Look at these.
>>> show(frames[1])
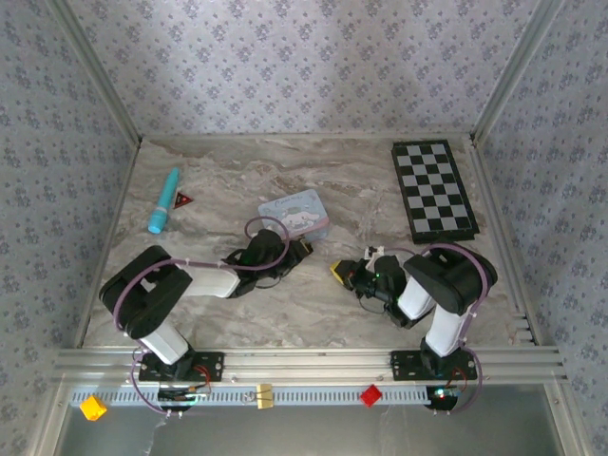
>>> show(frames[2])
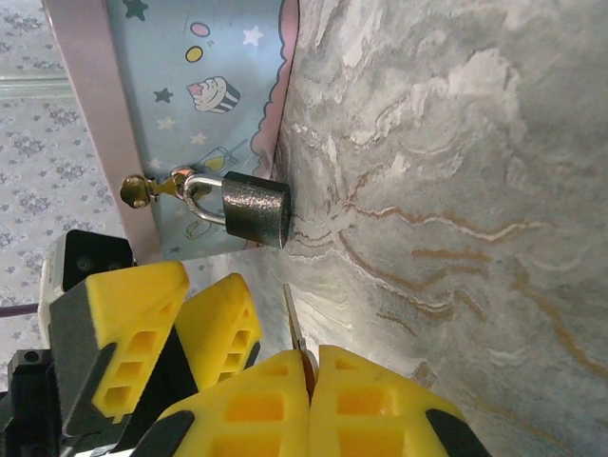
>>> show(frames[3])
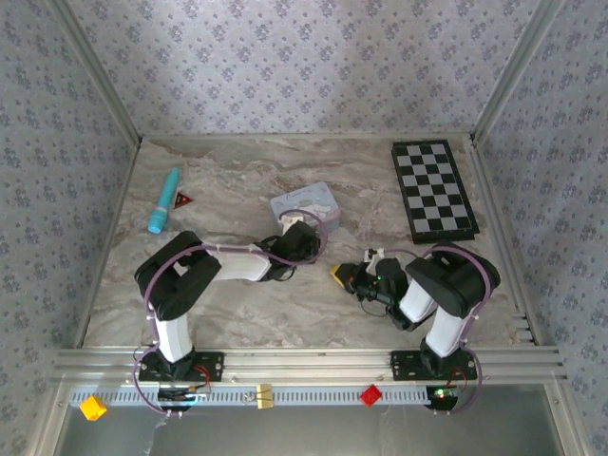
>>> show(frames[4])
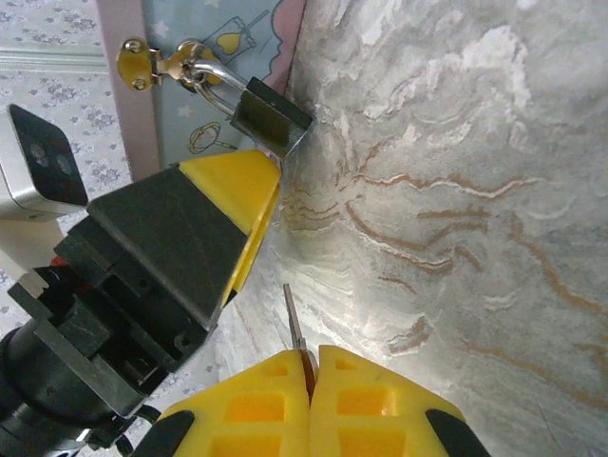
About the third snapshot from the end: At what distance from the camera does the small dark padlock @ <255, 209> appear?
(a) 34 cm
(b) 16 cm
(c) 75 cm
b

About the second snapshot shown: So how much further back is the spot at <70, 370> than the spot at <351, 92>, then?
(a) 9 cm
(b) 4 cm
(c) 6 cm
b

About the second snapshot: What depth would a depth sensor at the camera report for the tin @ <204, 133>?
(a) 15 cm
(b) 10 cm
a

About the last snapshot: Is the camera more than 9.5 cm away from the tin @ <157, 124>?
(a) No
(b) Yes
b

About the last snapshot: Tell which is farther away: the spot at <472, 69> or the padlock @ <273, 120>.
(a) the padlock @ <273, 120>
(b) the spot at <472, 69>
a

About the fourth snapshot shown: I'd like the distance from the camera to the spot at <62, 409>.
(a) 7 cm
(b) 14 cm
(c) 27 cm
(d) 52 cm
b

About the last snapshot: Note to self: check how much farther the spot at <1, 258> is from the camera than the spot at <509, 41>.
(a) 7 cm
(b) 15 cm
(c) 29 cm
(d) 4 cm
a

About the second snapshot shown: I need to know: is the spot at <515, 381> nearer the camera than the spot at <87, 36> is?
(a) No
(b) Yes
b

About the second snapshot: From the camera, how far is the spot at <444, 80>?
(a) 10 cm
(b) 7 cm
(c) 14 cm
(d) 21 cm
b

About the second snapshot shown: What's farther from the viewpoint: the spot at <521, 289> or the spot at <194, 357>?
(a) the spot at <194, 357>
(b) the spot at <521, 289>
a

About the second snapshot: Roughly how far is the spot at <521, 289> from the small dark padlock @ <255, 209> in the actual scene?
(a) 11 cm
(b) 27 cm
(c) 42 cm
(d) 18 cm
a

